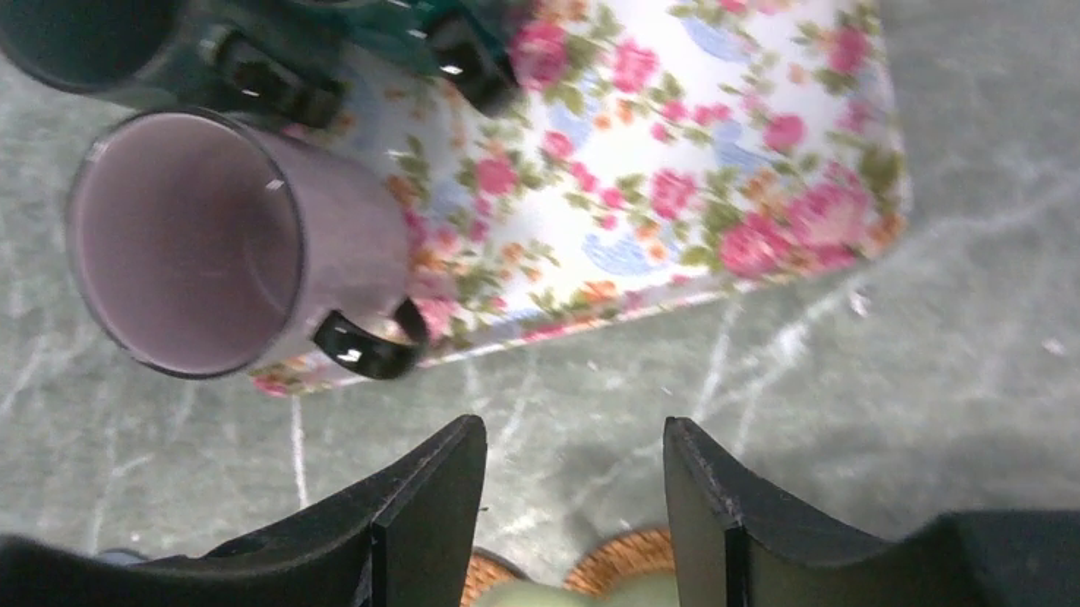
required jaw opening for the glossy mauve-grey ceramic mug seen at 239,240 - 3 inches
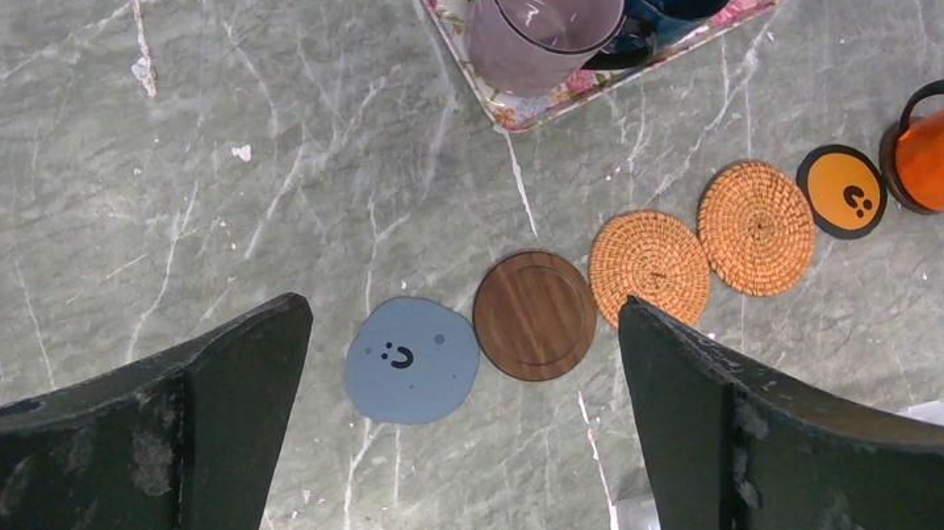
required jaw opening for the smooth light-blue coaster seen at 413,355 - 3 inches
